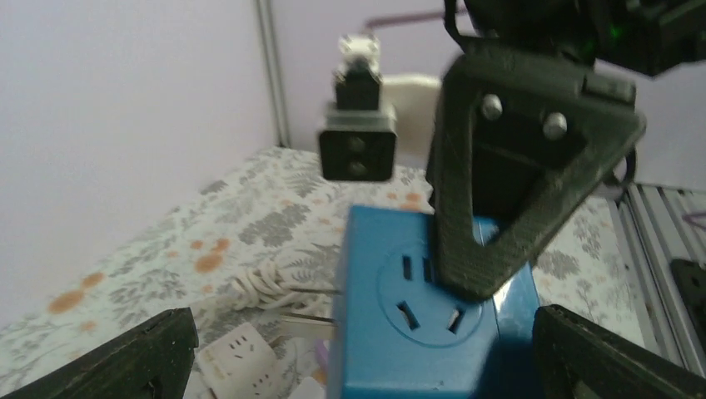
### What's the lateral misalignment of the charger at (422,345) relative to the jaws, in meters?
right 0.016 m

